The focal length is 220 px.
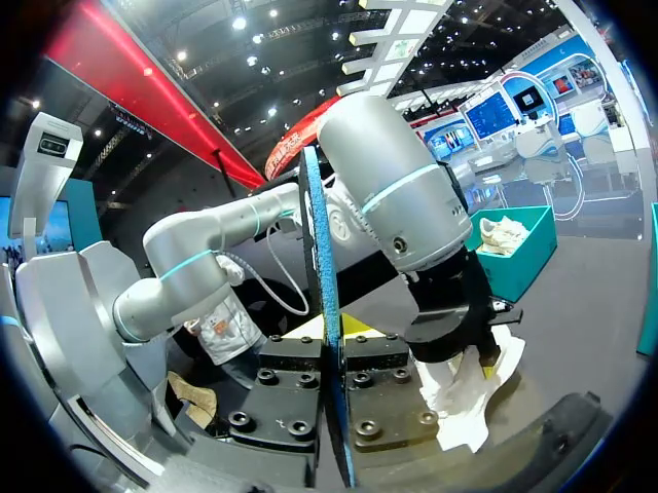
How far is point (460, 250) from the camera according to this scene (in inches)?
7.24

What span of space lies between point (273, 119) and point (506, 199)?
6847 mm

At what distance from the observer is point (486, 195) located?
4428 mm

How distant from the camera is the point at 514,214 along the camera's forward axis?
567 mm

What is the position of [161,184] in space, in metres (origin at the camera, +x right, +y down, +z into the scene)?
(-5.345, -1.625, 5.115)

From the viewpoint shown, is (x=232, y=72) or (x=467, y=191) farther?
(x=467, y=191)

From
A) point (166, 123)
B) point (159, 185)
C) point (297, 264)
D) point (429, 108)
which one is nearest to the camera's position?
point (297, 264)

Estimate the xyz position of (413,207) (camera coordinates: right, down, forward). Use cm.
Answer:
(6.9, -2.4, 17.7)

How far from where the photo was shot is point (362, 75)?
5.651 m

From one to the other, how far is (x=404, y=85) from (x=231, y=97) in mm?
5794

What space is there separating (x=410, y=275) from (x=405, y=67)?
7888 millimetres

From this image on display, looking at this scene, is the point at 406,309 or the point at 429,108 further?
the point at 429,108

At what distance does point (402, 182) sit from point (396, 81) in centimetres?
799.8

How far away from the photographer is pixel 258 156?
6631 millimetres

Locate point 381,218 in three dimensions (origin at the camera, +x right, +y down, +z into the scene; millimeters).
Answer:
(44, -16, 193)

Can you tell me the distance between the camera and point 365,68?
5077mm

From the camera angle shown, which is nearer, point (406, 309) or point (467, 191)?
point (406, 309)

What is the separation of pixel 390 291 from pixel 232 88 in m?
5.997

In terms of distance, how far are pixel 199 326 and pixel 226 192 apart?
5.836 meters

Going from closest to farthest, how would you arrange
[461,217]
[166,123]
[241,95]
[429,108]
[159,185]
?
[461,217], [166,123], [241,95], [159,185], [429,108]

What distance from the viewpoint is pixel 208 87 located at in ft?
12.336

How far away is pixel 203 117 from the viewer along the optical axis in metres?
4.441

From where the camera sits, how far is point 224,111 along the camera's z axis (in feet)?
16.132
